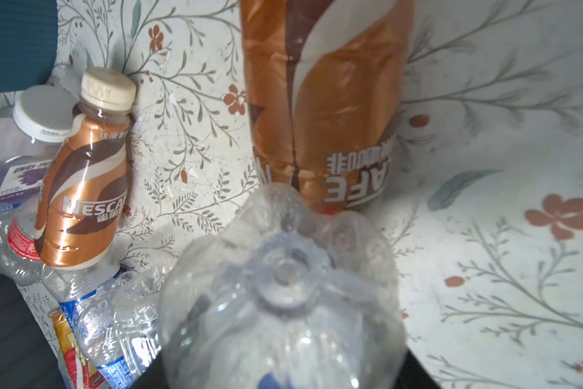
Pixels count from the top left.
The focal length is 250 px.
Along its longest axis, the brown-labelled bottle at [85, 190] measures 164 mm.
